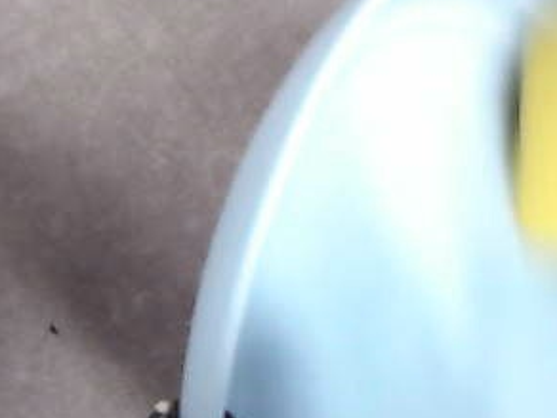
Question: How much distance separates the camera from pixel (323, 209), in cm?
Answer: 16.1 cm

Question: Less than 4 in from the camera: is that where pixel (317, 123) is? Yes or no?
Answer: no

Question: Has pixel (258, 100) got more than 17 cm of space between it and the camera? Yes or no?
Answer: yes

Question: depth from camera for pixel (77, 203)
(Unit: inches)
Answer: 13.4 in

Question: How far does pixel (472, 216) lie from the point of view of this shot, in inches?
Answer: 7.2 in

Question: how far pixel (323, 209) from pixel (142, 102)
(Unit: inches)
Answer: 8.5 in

